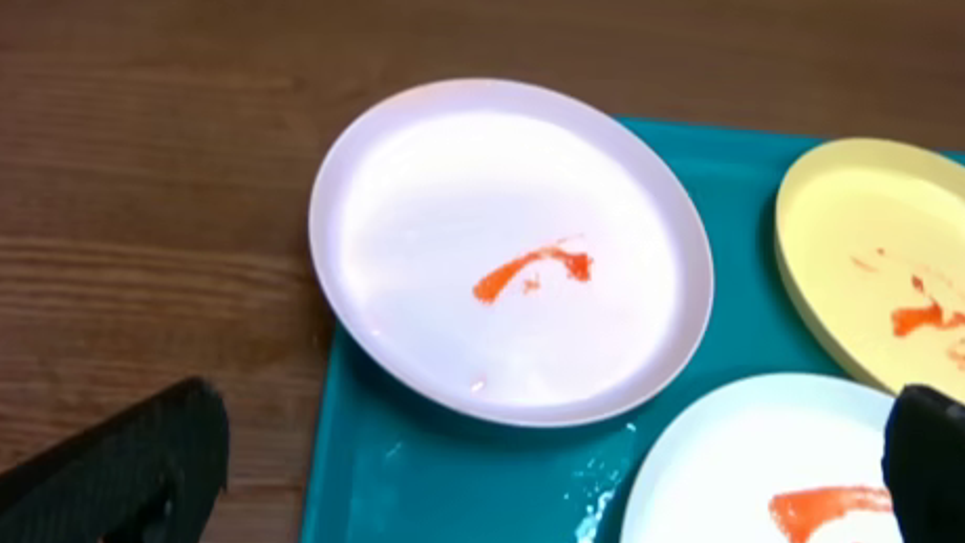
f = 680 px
From the fingertips, how far forward (along the gripper axis) is the tray at 435,479?
The along-axis distance from the fingertips to the tray at 435,479 works out to 10.8 cm.

How much reach is still needed along the approach axis to get level with the plate at 515,258?
Ignoring sideways offset, the plate at 515,258 is ahead of the fingertips along the gripper's pointing direction by 19.6 cm.

I'd like to know the vertical offset, gripper frame, from my fingers' line to the tray at 435,479.
The end-effector-frame vertical offset from the gripper line to the tray at 435,479 comes out to 14.4 cm down.

